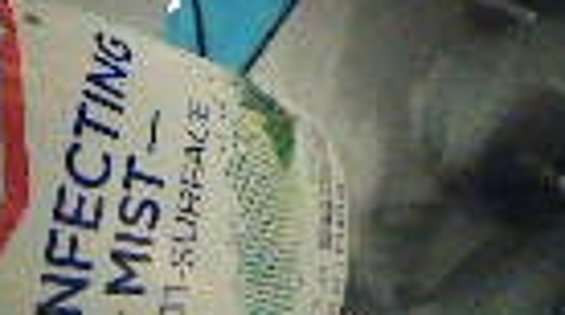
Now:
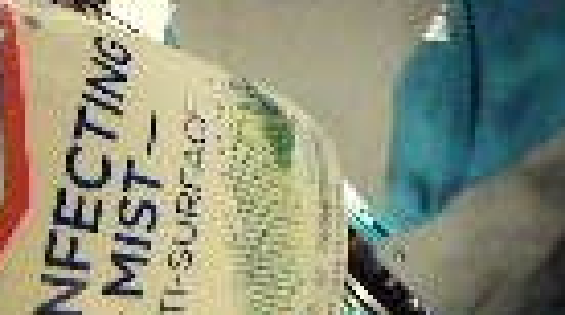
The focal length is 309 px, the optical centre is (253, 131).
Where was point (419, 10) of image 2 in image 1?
out of view
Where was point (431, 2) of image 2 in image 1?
out of view
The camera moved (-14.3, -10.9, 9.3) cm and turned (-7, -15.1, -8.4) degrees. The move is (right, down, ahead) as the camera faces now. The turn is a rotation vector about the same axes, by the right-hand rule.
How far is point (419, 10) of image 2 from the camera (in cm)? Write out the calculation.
Same point in image 1: out of view, so can't triangulate
Depth by eye ≈ 26.6 cm
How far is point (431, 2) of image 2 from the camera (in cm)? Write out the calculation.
Same point in image 1: out of view, so can't triangulate
Depth by eye ≈ 25.2 cm
